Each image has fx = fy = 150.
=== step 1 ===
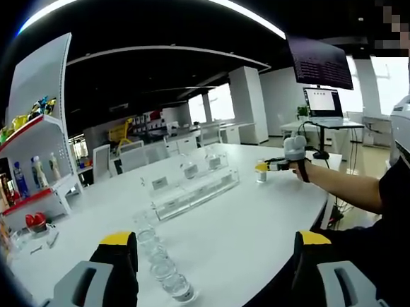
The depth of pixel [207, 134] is 3.036 meters.
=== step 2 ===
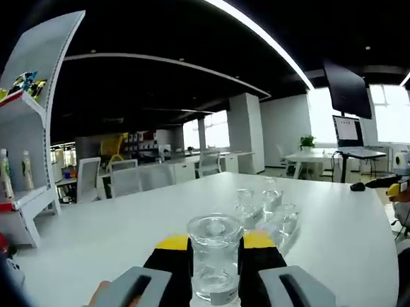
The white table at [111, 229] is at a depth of 0.412 meters.
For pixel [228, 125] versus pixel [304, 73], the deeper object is pixel [228, 125].
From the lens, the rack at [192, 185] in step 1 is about 0.501 meters away.
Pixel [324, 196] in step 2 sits 0.494 meters from the camera.
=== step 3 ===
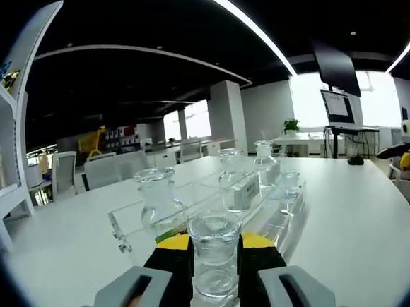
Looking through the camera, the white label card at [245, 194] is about 0.187 meters away.
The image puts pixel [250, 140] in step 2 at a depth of 4.314 meters.
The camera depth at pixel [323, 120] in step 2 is 3.604 meters.
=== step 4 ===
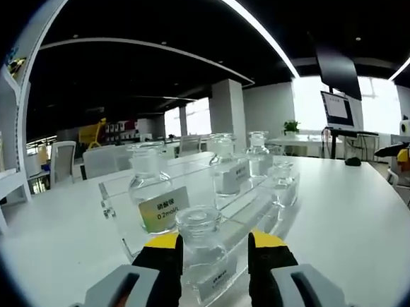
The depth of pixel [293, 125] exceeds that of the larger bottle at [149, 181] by 2.342 meters.
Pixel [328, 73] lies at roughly 0.547 meters from the camera.
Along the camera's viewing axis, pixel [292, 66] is 2.830 meters out.
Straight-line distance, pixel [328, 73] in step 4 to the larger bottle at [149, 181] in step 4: 1.007 meters.
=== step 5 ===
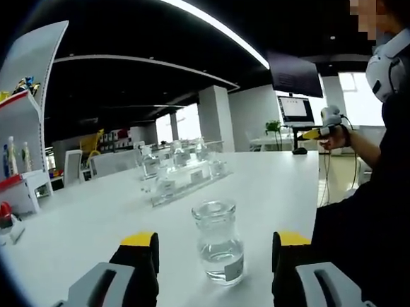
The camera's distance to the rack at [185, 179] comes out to 0.431 meters.
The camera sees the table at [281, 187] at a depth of 0.355 meters.
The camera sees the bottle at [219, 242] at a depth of 0.113 meters.
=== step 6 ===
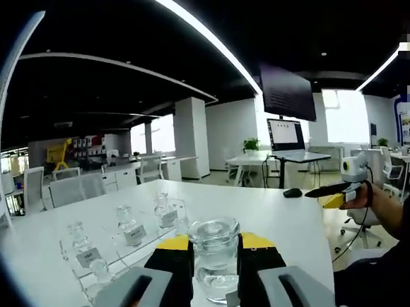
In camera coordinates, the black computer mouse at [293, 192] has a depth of 0.607 meters.
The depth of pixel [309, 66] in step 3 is 3.081 meters.
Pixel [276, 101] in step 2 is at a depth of 4.864 meters.
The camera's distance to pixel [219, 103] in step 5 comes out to 4.592 meters.
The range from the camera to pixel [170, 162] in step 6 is 3.108 meters.
